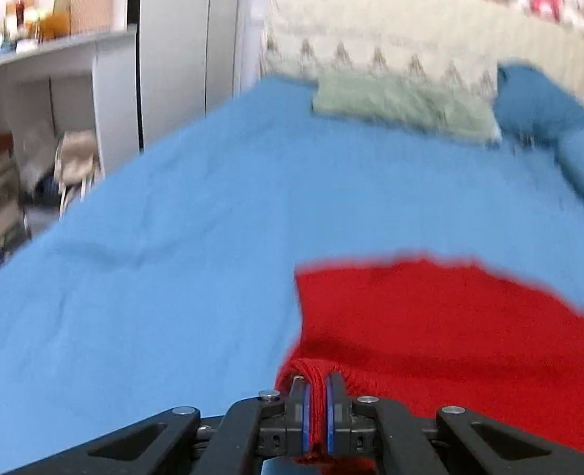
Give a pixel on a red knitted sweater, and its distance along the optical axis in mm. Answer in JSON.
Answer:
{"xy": [456, 329], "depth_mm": 442}

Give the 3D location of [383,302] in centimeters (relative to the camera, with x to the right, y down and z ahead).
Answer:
(11.6, 8.1, 47.6)

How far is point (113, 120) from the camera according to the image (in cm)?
91.0

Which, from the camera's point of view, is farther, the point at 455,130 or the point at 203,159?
the point at 455,130

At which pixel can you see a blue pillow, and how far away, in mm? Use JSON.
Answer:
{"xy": [540, 97], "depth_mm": 1247}

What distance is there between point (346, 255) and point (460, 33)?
133.3 cm

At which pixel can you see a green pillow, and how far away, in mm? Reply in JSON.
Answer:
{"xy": [404, 102], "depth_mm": 1208}

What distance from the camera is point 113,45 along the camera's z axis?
32.15 inches

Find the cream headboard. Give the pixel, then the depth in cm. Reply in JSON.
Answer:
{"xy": [429, 33], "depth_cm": 138.2}

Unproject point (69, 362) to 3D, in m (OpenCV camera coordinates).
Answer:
(-0.240, 0.124, 0.350)

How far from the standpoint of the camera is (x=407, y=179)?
824 mm

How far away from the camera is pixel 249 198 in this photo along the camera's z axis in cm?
68.8

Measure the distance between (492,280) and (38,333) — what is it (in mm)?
626

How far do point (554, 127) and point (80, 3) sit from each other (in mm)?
1618

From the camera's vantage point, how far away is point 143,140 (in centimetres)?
108.3

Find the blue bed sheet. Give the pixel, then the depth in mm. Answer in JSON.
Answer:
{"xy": [141, 271], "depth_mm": 490}

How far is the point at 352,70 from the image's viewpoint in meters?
1.492

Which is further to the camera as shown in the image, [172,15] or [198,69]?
[198,69]

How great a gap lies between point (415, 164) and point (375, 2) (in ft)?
3.085

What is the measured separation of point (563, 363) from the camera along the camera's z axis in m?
0.391

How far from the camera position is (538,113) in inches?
49.14

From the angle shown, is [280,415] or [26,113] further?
[26,113]
